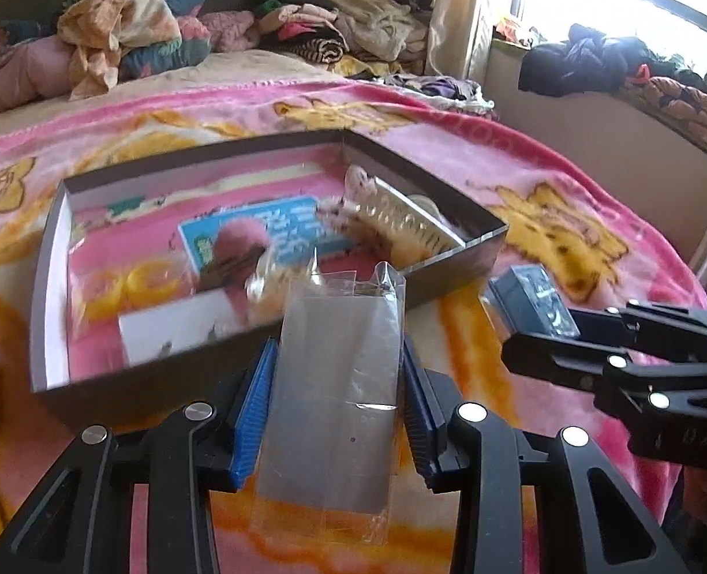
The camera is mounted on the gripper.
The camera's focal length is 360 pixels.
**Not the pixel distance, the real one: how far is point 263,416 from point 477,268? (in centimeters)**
19

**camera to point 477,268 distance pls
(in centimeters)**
24

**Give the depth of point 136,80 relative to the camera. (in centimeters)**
78

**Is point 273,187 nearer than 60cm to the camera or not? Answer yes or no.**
yes

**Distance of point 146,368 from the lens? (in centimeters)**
12

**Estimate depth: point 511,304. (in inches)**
6

